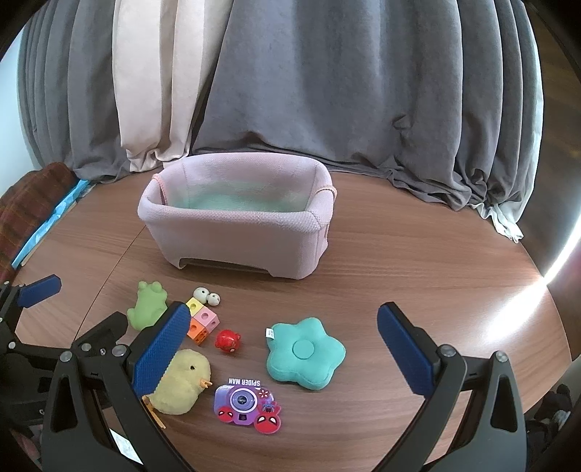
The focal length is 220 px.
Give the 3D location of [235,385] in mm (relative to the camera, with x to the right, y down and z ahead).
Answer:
(-45, 136, 167)

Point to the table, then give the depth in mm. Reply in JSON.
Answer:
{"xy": [399, 254], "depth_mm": 325}

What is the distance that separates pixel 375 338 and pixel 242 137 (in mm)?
498

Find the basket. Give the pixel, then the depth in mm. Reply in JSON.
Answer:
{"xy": [236, 221], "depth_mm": 207}

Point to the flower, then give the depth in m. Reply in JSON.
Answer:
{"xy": [305, 354], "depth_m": 0.189}

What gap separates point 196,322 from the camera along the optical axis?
0.213 meters

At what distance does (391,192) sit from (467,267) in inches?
9.97

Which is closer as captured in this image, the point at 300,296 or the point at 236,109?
the point at 300,296

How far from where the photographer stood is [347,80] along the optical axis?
0.376 meters

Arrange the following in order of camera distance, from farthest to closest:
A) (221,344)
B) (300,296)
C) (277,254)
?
(300,296), (277,254), (221,344)

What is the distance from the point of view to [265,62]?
1.178ft

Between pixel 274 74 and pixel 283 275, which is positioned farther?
pixel 274 74

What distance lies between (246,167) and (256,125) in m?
0.217

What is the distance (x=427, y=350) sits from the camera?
0.210 ft

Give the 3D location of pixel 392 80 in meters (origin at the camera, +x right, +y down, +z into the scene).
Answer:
(0.240, -0.345, 0.363)

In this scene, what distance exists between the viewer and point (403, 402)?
15.9cm

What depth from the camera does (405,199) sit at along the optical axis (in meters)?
0.461

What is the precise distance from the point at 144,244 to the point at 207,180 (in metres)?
0.157

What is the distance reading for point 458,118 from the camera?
295 millimetres

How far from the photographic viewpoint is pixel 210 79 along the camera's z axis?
1.317ft
